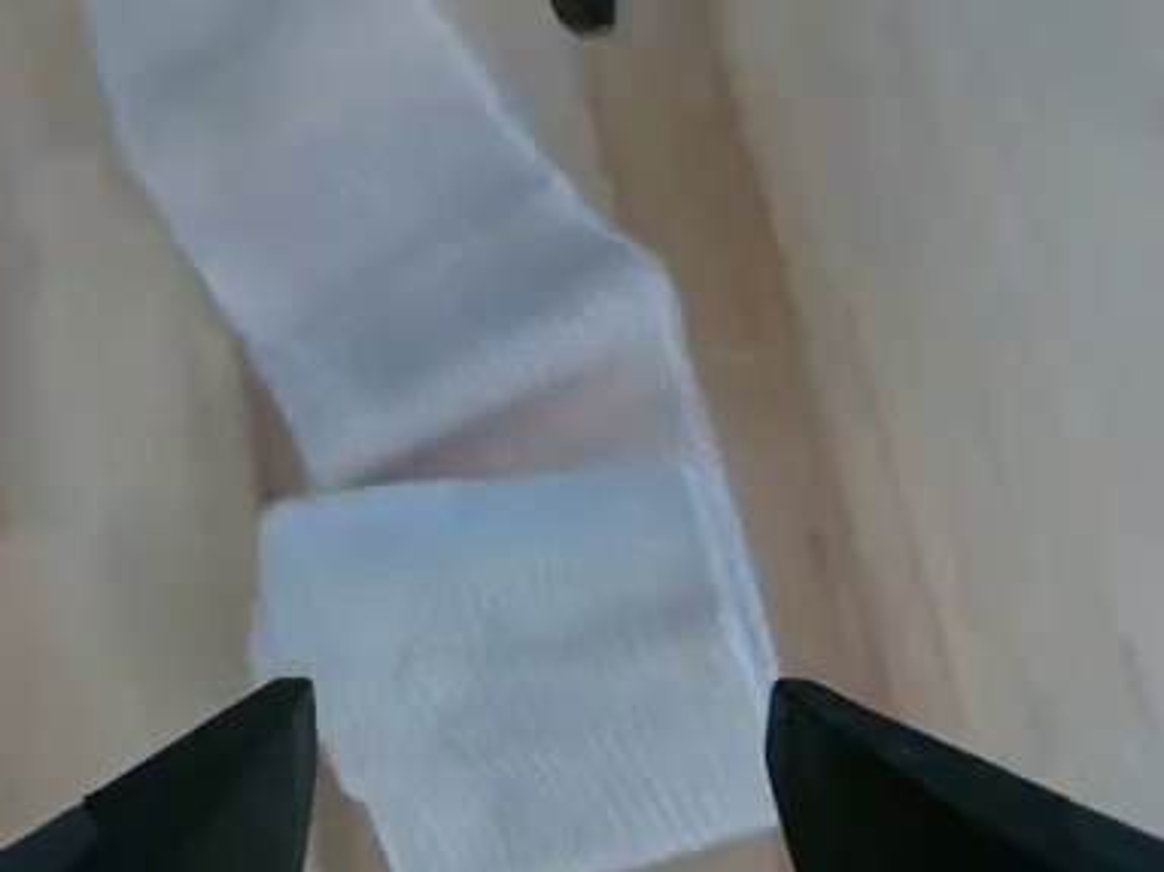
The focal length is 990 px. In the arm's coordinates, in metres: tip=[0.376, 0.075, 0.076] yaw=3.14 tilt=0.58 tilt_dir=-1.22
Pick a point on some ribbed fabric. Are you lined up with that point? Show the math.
Ribbed fabric: pixel (515, 606)
Going straight down, the gripper lands at: (590, 721)
Offset right in the image: about -0.011 m
Offset up in the image: about 0.019 m
Image right, in the arm's axes = (cos(yaw), sin(yaw)) = (cos(3.14), sin(3.14)) = (-1.000, 0.002)
Image up, in the arm's axes = (-sin(yaw), cos(yaw)) = (-0.002, -1.000)
Move = offset right * image right + offset up * image up = -0.011 * (-1.000, 0.002) + 0.019 * (-0.002, -1.000) = (0.011, -0.019) m
Goal = tip + move = (0.376, 0.075) + (0.011, -0.019) = (0.387, 0.056) m
Length of the move = sqrt(0.011^2 + (-0.019)^2) = 0.022 m
Lined up (within 0.02 m)? 0.022 >= 0.02, so no
